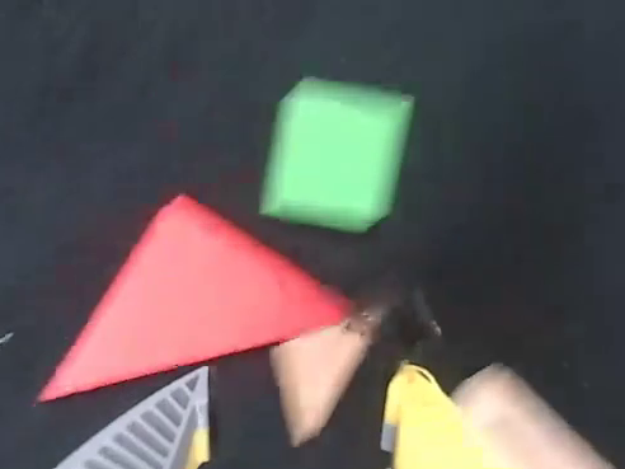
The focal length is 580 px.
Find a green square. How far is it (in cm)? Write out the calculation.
Pixel: (339, 139)
Edge pixels: (323, 225), (350, 85)
Size in pixels = √((350 - 323)² + (225 - 85)²) = 143 px
Actual size ≈ 4.3 cm
Distance = focal length × actual size / size in pixels = 580 × 4.3 / 143 = 17.4 cm
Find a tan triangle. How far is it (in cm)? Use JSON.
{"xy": [314, 365], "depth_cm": 18.1}
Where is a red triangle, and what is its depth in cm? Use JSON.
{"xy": [201, 292], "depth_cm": 17.1}
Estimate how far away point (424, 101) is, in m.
0.180
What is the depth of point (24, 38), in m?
0.166
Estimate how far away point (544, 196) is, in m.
0.189
